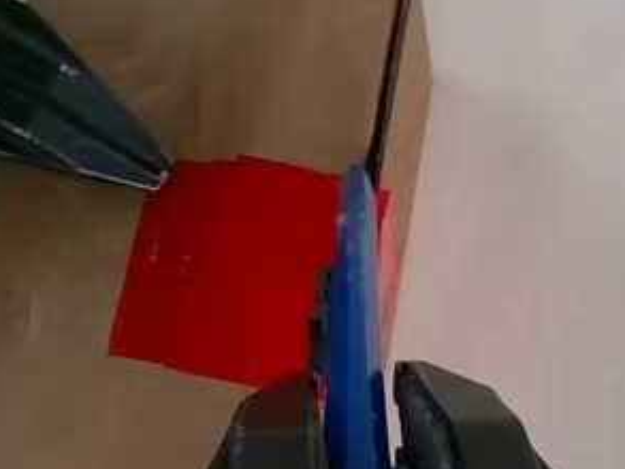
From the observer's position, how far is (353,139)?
0.536 ft

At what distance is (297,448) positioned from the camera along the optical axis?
0.072 metres

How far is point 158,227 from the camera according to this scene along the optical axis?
166 millimetres

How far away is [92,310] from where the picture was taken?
0.164 m

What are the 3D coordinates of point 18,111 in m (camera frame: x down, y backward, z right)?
(-0.022, -0.154, -0.053)

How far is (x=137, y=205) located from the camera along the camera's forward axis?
0.554 ft

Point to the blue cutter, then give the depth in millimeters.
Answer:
(353, 293), 105 millimeters

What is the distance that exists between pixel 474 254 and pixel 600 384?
0.154 ft

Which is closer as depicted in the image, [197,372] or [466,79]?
[197,372]

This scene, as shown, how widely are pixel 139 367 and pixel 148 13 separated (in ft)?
0.245

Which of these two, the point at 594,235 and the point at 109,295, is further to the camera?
the point at 594,235

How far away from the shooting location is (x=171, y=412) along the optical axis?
0.505 ft

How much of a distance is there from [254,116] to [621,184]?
4.28 inches

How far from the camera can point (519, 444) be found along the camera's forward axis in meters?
0.073

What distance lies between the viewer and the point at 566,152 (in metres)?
0.229

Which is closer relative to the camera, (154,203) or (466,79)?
(154,203)

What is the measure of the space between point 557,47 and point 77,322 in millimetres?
152

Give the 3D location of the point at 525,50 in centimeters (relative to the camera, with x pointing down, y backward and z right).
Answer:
(-5.1, -24.0, 5.9)
